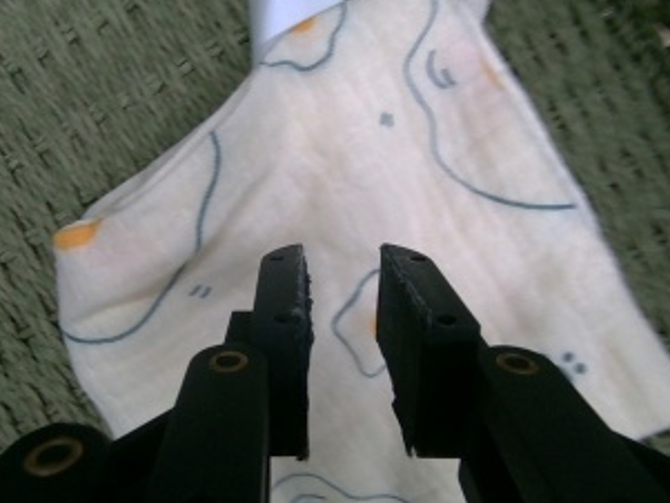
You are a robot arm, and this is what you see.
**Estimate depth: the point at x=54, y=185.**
5.8 in

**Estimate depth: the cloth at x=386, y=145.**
5.2 in

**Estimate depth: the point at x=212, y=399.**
2.4 in

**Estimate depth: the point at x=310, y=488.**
5.6 in

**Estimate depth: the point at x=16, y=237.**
5.7 in

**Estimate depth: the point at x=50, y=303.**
5.8 in

